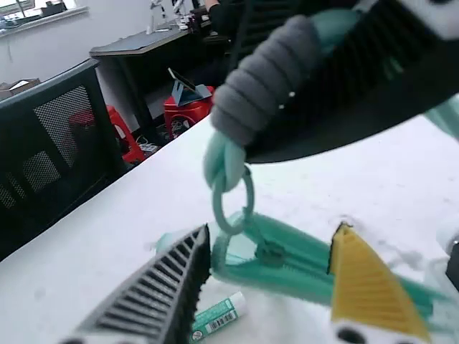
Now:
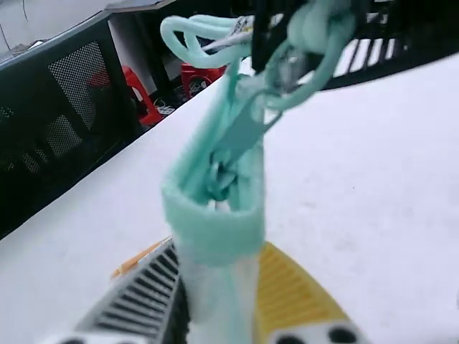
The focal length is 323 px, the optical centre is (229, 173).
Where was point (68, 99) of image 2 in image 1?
[51, 138]
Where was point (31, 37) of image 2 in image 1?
[15, 77]
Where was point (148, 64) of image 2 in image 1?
[131, 104]
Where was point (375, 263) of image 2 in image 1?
hidden
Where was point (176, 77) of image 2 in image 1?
[158, 115]
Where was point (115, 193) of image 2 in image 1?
[94, 230]
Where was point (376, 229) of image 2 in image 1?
hidden
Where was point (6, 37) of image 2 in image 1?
out of view
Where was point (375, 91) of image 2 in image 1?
hidden
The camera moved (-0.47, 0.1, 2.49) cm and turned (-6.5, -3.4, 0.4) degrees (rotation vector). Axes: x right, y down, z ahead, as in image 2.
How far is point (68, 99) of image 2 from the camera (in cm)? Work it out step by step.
In image 1: (51, 138)
Lens distortion: small
With the camera's turn undone = (51, 138) rotated by (6.5, 3.4, -0.4) degrees = (72, 103)
Shift in x = 72 - 68 = 4 px, too small to triangulate
Estimated depth ≈ 56.9 cm
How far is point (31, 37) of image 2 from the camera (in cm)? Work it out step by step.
In image 1: (15, 77)
Lens distortion: small
With the camera's turn undone = (15, 77) rotated by (6.5, 3.4, -0.4) degrees = (33, 41)
Shift in y = 41 - 37 = 4 px, too small to triangulate
Estimated depth ≈ 173.8 cm
